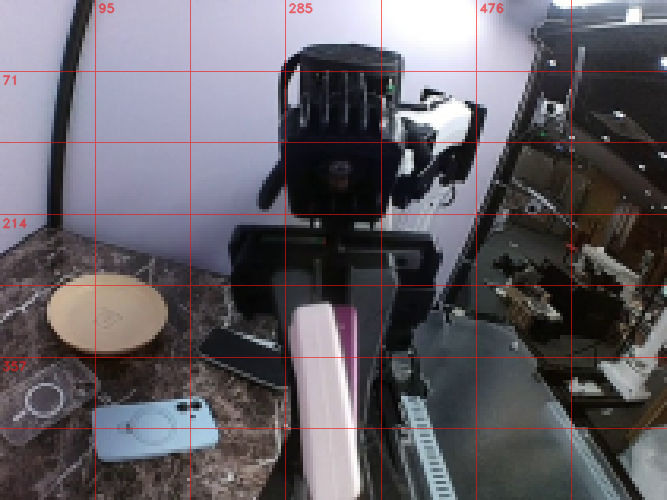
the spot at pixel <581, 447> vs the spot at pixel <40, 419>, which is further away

spot at pixel <581, 447>

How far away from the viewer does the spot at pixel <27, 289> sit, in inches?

18.5

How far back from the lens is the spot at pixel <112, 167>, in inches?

27.6

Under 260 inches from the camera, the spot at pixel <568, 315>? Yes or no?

Yes.

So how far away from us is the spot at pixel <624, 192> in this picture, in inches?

158.5

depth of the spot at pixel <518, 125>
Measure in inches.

27.2

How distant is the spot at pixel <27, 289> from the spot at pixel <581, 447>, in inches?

42.3

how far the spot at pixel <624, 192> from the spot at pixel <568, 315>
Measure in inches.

111.7

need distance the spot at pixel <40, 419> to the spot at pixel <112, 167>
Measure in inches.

22.9

